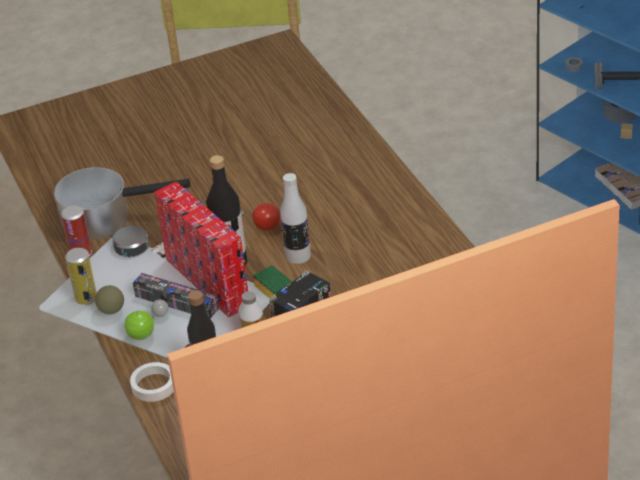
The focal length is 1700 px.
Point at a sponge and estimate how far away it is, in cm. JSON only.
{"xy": [270, 281], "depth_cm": 389.6}
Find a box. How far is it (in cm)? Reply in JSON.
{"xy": [171, 293], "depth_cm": 387.5}
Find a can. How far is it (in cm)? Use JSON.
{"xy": [76, 228], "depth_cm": 399.5}
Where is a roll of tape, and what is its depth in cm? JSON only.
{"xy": [151, 393], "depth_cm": 365.7}
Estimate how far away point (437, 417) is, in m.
3.374
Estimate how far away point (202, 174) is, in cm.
430.2
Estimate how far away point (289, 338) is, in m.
3.086
